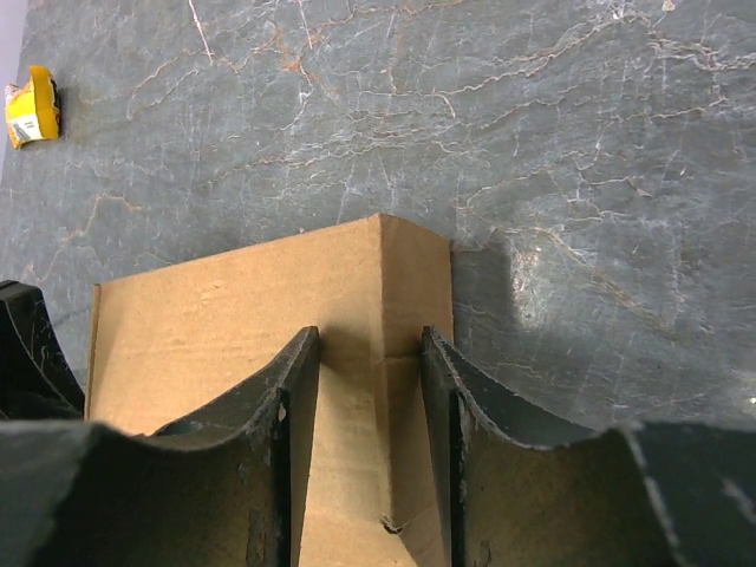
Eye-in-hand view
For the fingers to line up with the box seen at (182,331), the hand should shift 8 centimeters left.
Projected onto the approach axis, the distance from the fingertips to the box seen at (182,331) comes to 3 centimeters.
